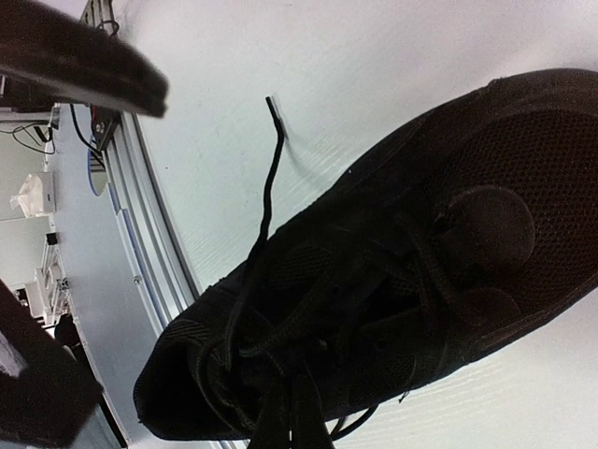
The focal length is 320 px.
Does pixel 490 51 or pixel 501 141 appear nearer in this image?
pixel 501 141

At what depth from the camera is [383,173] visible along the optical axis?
10.9cm

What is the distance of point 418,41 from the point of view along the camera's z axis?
14.3 cm

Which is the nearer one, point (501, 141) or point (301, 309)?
point (501, 141)

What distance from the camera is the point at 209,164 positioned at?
254 millimetres

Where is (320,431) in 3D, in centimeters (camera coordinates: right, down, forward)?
(0.6, 4.6, 6.2)

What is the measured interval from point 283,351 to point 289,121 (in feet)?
0.487

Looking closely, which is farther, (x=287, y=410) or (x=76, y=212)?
(x=76, y=212)

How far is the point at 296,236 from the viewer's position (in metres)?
0.124

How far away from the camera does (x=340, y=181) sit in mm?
134

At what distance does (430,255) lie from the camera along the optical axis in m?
0.084

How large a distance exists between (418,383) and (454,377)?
7.5cm

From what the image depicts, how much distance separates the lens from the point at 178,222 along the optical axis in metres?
0.292

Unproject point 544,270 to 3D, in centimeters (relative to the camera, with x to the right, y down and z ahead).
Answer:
(7.1, 1.3, 7.1)

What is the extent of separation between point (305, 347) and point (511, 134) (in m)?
0.092

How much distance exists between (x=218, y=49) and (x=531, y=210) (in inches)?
9.85

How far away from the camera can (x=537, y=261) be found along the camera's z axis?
71 millimetres
